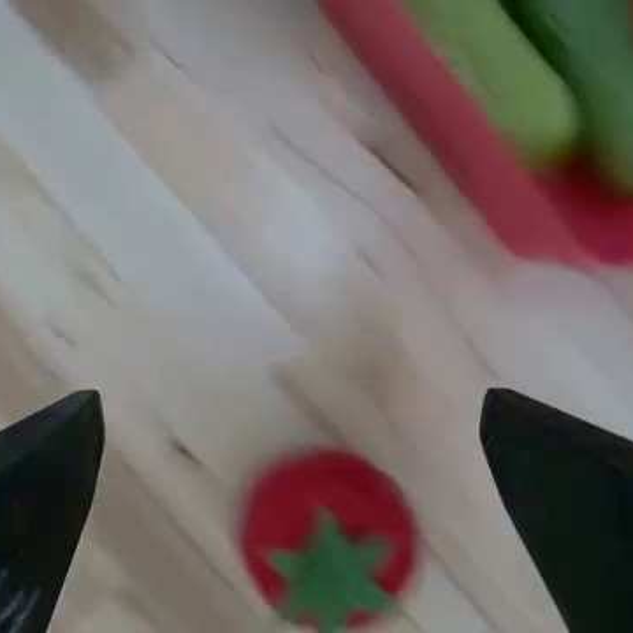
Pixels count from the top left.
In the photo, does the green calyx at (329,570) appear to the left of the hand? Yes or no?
no
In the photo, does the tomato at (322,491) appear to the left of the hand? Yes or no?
no
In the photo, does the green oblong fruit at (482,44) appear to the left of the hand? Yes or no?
no
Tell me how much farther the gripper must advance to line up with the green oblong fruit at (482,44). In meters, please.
0.133 meters
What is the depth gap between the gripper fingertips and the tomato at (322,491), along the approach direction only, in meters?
0.072 meters
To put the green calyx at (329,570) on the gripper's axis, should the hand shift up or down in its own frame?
down
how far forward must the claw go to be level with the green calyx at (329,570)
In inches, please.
2.1 inches
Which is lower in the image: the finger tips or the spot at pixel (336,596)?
the spot at pixel (336,596)
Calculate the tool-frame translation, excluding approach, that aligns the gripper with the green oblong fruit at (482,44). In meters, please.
0.077 meters to the right, 0.077 meters up
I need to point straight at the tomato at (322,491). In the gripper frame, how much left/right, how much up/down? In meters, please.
0.018 meters to the right, 0.072 meters down
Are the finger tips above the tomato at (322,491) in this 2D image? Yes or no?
yes
